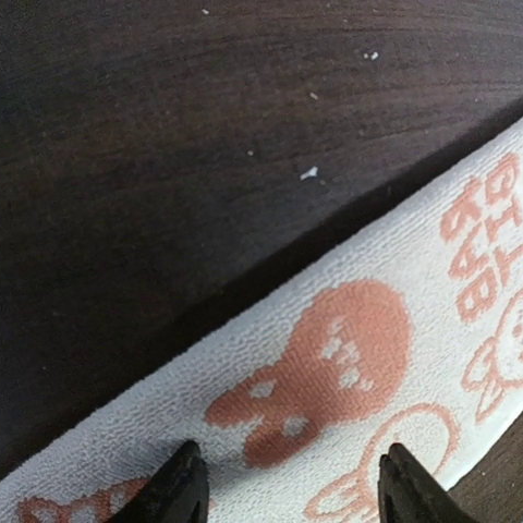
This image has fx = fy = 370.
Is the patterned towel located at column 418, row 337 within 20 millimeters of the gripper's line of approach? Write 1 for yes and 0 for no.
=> 0
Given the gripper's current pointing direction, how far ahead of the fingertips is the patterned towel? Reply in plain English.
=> About 34 millimeters, forward only.
